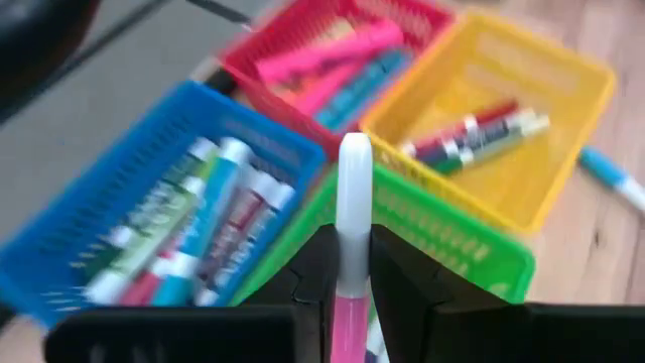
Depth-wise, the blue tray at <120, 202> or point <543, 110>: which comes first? The blue tray at <120, 202> is closest.
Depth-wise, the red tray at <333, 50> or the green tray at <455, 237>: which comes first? The green tray is closest.
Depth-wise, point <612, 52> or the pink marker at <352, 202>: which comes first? The pink marker at <352, 202> is closest.
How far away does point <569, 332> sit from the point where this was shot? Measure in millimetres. Approximately 36 millimetres.
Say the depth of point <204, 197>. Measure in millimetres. The depth is 201 millimetres.
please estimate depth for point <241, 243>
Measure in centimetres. It's about 20.8 centimetres away.
